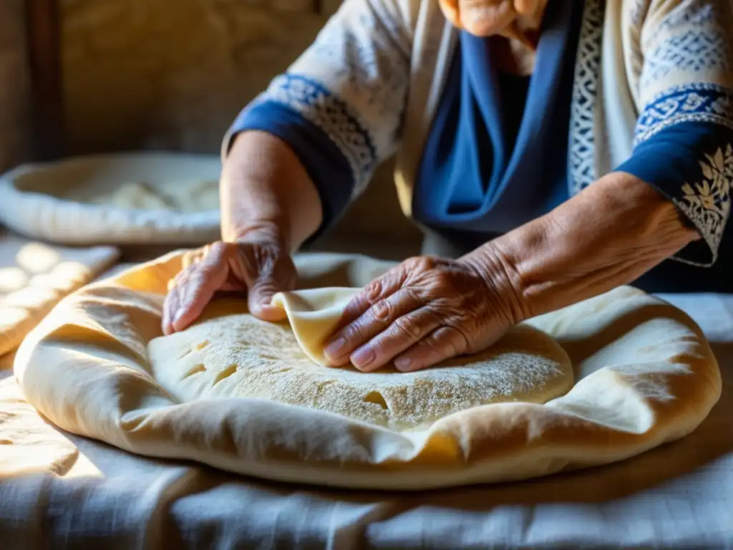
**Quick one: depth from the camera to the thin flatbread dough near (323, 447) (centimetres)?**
approx. 98.6 centimetres

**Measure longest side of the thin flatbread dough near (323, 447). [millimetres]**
approx. 590 millimetres

